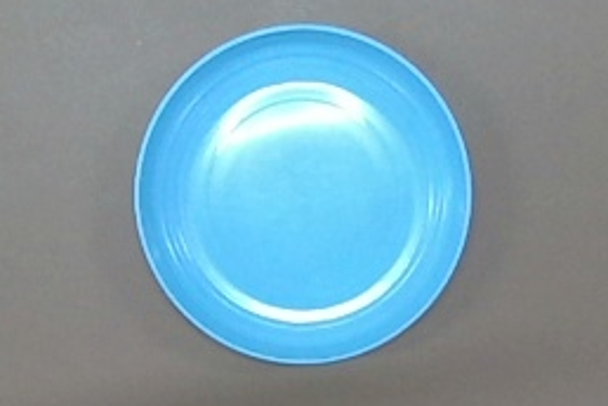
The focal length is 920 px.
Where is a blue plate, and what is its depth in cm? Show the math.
Pixel: (302, 197)
Opposite edges: (135, 194), (472, 194)
Size in the image = 472 - 135 = 337 px
True size ≈ 19.9 cm
Depth = focal length × true size / size in the image = 920 × 19.9 / 337 = 54.3 cm
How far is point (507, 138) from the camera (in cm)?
55.6
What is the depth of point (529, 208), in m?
0.563
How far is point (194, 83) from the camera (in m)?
0.532
